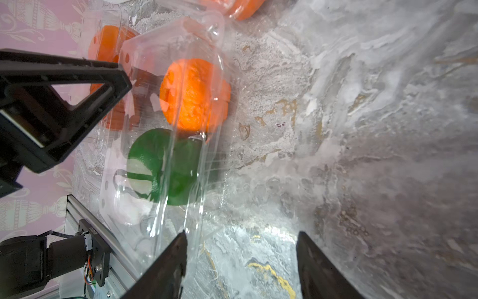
* **the lumpy orange fruit near (190, 81) horizontal side vs hand:** Left
* **gripper advance to level with the lumpy orange fruit near (190, 81):** 8cm
* **side offset the green fruit near (148, 152):** Left: 8cm
* **axial distance tip to the green fruit near (148, 152):** 6cm
